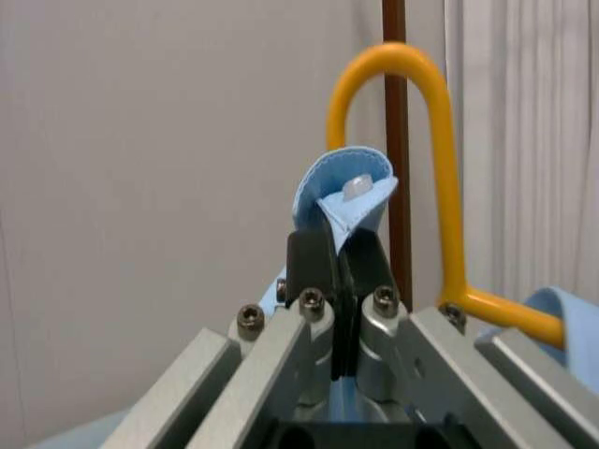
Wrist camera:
Distance of point x=481, y=255 relative to point x=95, y=405? Answer in cm. Tell me briefly.
Answer: Straight-line distance, point x=95, y=405 to point x=481, y=255: 98.3 centimetres.
Distance of point x=153, y=32 relative to point x=513, y=204? Answer in cm. Tell me briefly.
Answer: Straight-line distance, point x=513, y=204 to point x=153, y=32: 91.5 centimetres.
Distance of point x=121, y=369 relative to point x=263, y=244? Answer in cm. Tell me briefly.
Answer: Straight-line distance, point x=263, y=244 to point x=121, y=369: 30.4 centimetres.
depth of point x=513, y=204
Answer in cm. Tell me briefly.
Answer: The range from the camera to point x=513, y=204 is 82.2 centimetres.
Which has more distance from the camera: point x=284, y=105 or point x=95, y=405? Tell me briefly.
Answer: Out of point x=95, y=405 and point x=284, y=105, the one further from the camera is point x=284, y=105.
Check whether the distance from the camera to point x=263, y=244 is below 30 centimetres.
Answer: nope
